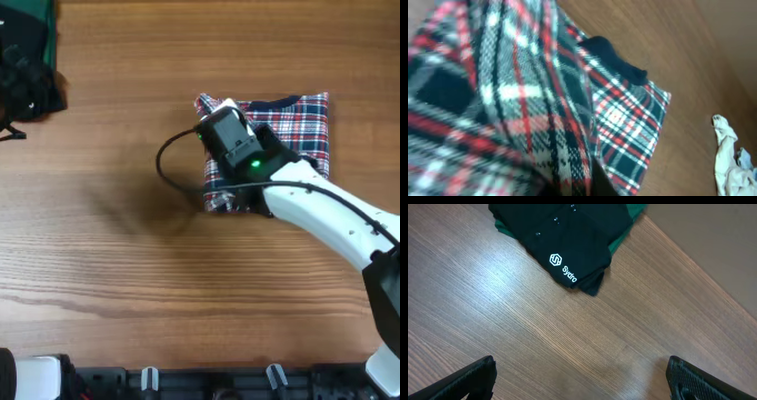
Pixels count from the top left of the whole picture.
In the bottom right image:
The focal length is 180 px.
- What is the projected distance from the fingertips to the white logo seen at (556,260) along the approach direction, in inches?
= 10.0
- Is the gripper to the left of the white logo seen at (556,260) in the image?
= nope
